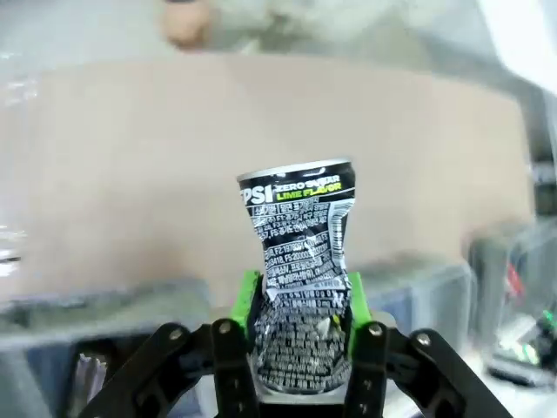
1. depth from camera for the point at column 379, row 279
37.8 centimeters.
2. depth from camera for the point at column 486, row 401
6.6 centimeters.
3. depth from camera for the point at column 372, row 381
8.2 centimeters.
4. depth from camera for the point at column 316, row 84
40.6 centimeters.
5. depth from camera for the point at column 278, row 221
12.9 centimeters.
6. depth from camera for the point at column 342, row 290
13.1 centimeters.
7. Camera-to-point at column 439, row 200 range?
48.5 centimeters.
